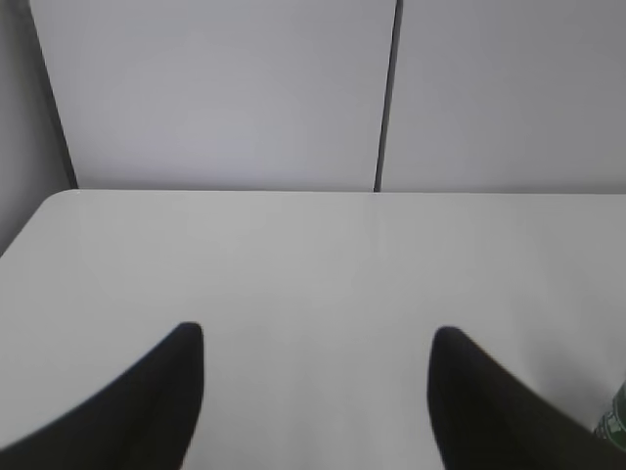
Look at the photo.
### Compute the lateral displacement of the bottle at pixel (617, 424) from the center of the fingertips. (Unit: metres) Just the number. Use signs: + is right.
+0.172

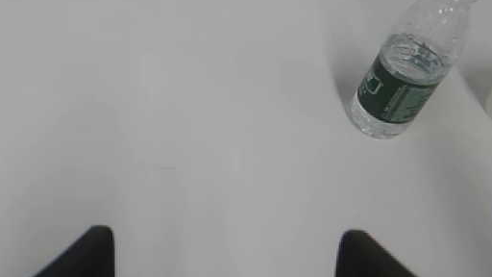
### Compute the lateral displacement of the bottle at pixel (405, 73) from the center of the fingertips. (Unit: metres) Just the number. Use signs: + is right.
+0.139

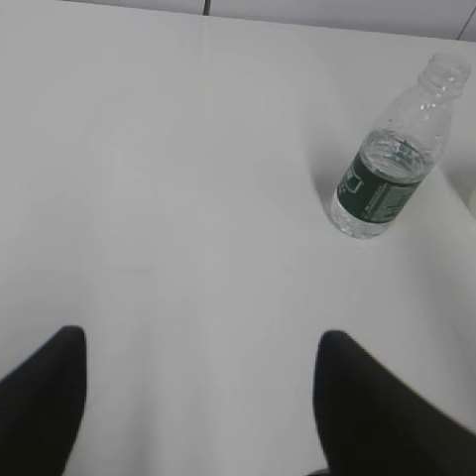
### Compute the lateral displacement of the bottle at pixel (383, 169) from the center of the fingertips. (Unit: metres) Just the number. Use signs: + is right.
+0.137

